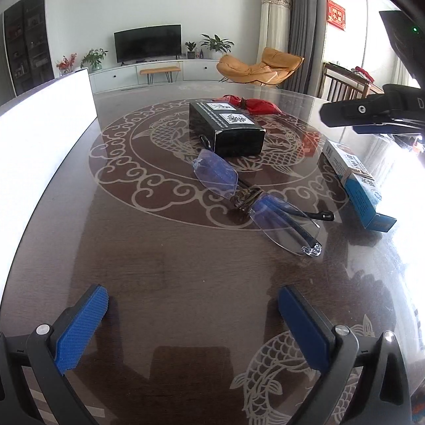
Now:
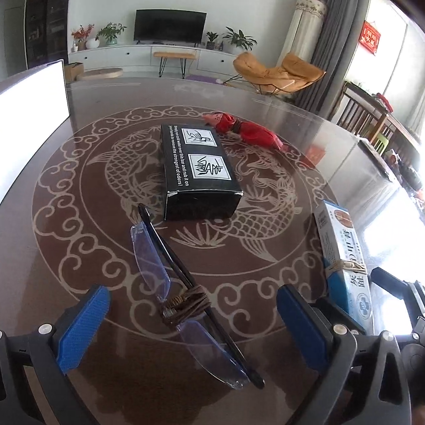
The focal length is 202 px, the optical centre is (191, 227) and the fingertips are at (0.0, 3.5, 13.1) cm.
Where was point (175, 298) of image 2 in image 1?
[242, 192]
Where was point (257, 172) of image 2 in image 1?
[268, 130]
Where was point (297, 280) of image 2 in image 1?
[323, 188]
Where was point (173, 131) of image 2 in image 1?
[200, 105]
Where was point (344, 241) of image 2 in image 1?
[349, 160]
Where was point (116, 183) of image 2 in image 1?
[164, 144]
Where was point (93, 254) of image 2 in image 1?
[162, 185]
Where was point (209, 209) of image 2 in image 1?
[242, 150]
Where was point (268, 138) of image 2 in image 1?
[270, 107]
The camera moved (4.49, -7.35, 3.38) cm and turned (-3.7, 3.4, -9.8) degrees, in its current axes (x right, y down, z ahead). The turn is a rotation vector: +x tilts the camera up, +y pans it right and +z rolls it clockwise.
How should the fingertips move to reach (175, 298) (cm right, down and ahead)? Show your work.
Same point in image 1: (242, 192)
Lens distortion: small
Corrected for the turn = (242, 192) rotated by (3.7, -3.4, 9.8) degrees = (236, 187)
Disparity in y = 187 - 298 = -111 px
Pixels from centre = 187 - 227 = -40 px
Depth = (focal length · move down - pixels from centre · move ahead) / disparity = (202 · (-7.35) - (-40) · 3.38) / (-111) = (-1484.7 - (-135.2)) / (-111) = -1349.5 / (-111) = 12.2 cm
Right of the camera ≈ -1.0 cm
Down from the camera ≈ 4.5 cm
Offset = (right, down, depth) - fingertips = (-1.0, 4.5, 12.2) - (0.0, 3.5, 13.1) = (-1.0, 1.0, -0.9) cm
Between the fingers? yes
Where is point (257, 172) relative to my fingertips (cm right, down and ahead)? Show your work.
Same point in image 1: (268, 130)
Lens distortion: too large to triangulate
Depth by eye ≈ 21.8 cm
Right of the camera ≈ 7.6 cm
Down from the camera ≈ -6.4 cm
Offset = (right, down, depth) - fingertips = (7.6, -6.4, 21.8) - (0.0, 3.5, 13.1) = (7.6, -9.9, 8.7) cm
Between the fingers? no
